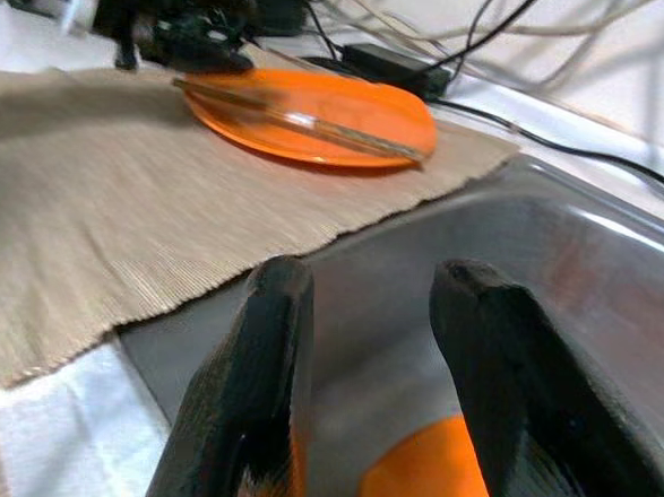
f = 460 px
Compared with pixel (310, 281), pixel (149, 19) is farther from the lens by 0.170 metres.
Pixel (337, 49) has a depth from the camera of 0.618 metres.
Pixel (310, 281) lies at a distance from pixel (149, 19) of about 0.247 metres.
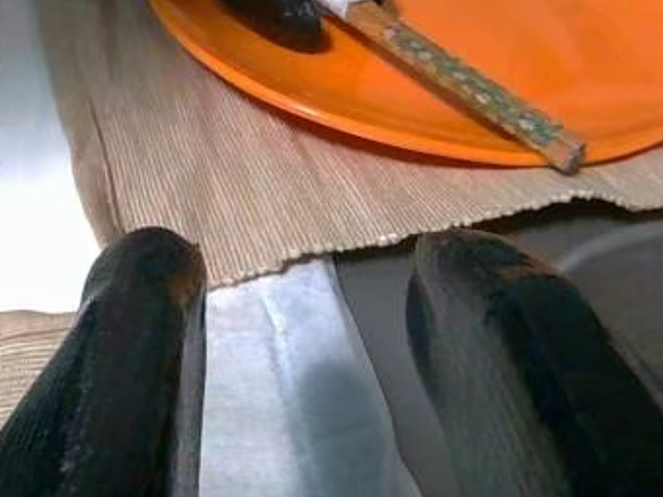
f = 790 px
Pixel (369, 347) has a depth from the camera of 0.182 metres.
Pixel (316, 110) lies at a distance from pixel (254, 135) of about 0.020 metres.
